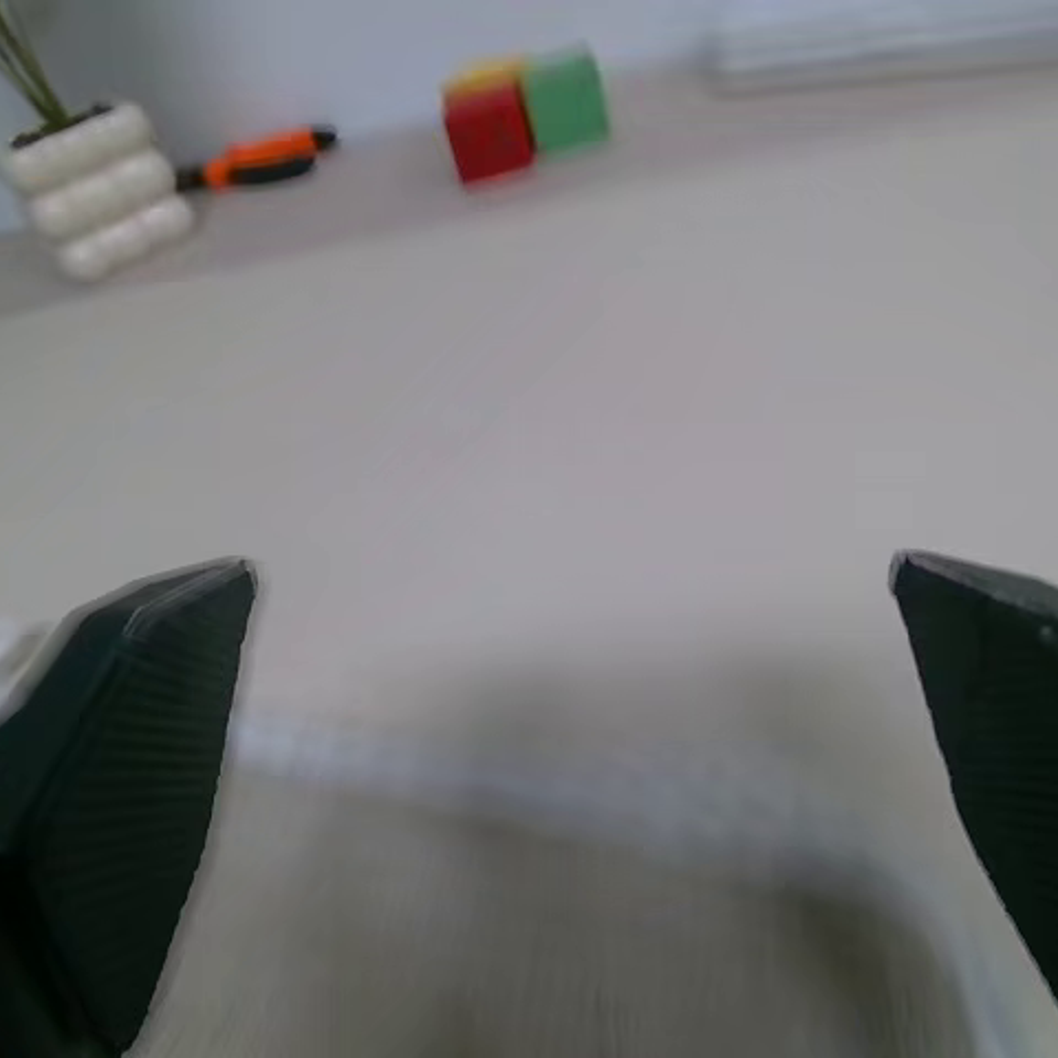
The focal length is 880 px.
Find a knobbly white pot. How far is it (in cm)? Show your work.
Pixel: (93, 181)
Endpoints: (34, 224), (164, 159)
Size in the image = √((164 - 34)² + (224 - 159)²) = 145 px
Real size ≈ 8.3 cm
Distance from the camera = focal length × real size / size in the image = 880 × 8.3 / 145 = 50.4 cm
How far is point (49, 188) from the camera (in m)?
0.488
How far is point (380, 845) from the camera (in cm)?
16.2
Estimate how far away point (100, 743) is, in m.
0.063
